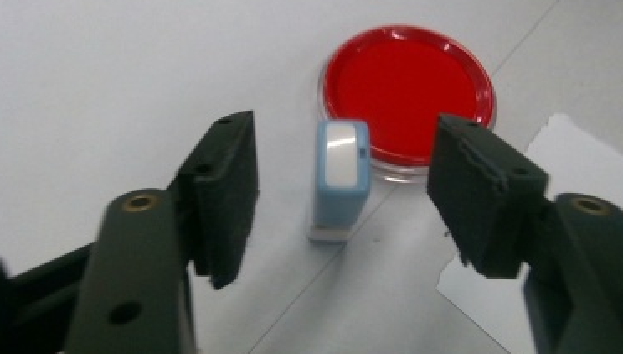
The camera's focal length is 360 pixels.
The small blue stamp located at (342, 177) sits eleven centimetres from the camera.
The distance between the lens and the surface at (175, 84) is eighteen centimetres.
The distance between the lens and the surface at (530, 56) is nineteen centimetres.
